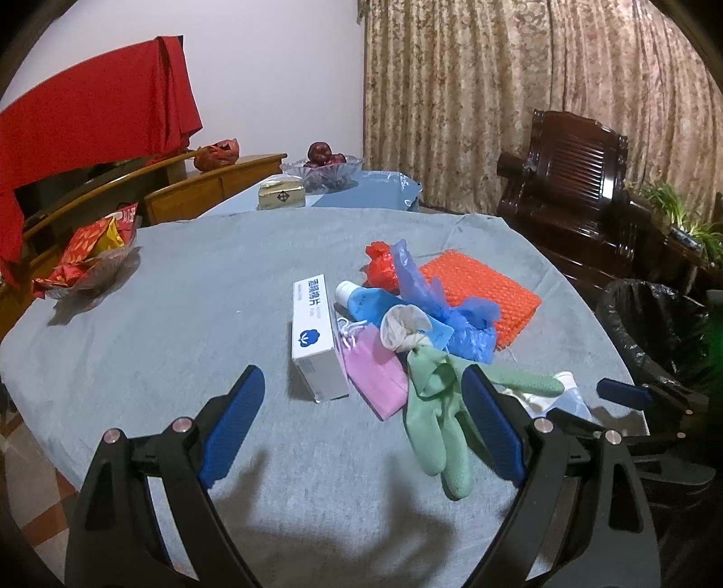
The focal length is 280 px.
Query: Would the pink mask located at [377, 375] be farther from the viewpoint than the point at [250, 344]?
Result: no
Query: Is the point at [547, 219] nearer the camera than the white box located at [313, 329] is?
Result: no
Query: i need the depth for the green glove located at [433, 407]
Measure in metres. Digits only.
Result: 0.19
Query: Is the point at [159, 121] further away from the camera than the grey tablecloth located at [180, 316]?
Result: yes
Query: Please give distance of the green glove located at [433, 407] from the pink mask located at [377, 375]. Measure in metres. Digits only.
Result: 0.05
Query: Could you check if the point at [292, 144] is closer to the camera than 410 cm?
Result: yes
